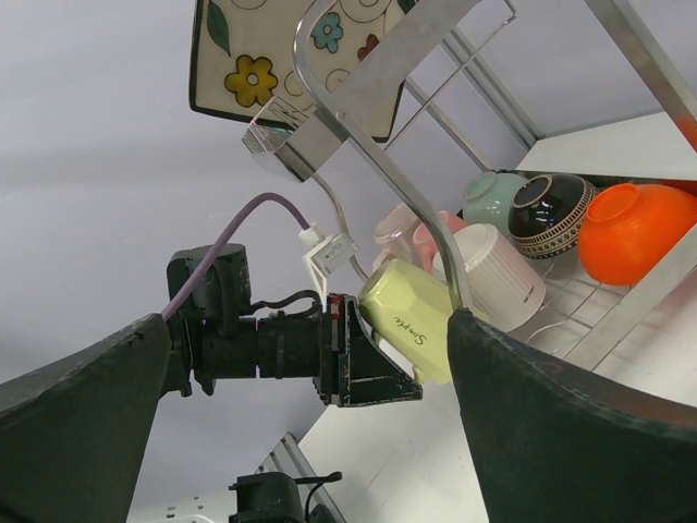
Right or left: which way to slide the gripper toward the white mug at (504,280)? The white mug at (504,280)? right.
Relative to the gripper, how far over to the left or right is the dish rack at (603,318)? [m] Maybe 0.248 metres to the right.
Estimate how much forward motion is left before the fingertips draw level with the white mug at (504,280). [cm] 21.3 centimetres from the fingertips.
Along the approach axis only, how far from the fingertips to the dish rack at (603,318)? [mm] About 135 millimetres along the axis.
